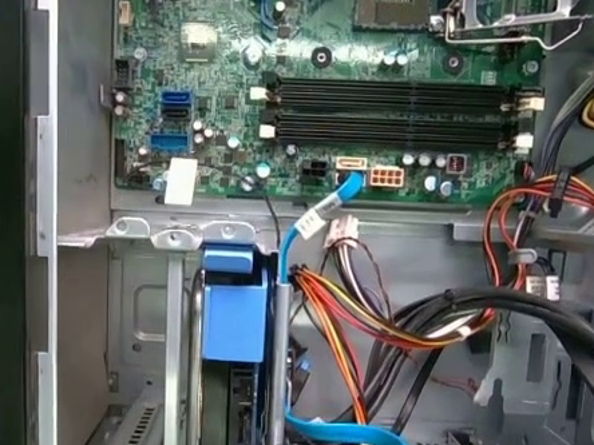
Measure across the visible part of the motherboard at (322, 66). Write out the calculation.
Real span ≈ 24.4 cm
Edge pixels: (115, 60), (539, 73)
Span in the image = √((539 − 115)² + (73 − 60)²) = 424 px
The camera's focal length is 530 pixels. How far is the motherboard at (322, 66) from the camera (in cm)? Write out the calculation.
Depth = focal length × real span ÷ span in the image = 530 × 24.4 ÷ 424 = 30.5 cm
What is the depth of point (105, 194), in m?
0.316
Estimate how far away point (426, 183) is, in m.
0.304
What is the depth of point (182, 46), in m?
0.309
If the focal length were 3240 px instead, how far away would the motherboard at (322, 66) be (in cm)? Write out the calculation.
Depth = focal length × real span ÷ span in the image = 3240 × 24.4 ÷ 424 = 186.5 cm
